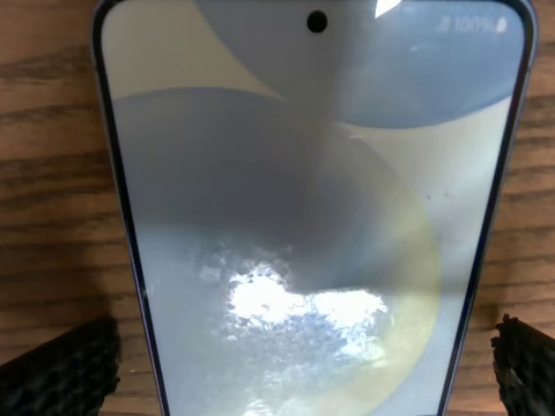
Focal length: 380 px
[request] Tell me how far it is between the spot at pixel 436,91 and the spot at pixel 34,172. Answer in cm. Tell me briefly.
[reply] Close to 8.2cm.
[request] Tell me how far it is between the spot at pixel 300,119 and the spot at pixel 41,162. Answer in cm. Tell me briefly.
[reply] Close to 5.4cm.
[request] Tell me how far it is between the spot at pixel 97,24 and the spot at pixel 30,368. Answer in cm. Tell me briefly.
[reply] Close to 6.6cm.
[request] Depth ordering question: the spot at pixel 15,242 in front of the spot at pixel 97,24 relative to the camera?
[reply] No
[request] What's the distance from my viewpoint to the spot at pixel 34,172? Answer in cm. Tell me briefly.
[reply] Estimated at 8.0cm.
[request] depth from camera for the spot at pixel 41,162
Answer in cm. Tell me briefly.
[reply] Roughly 7.9cm.
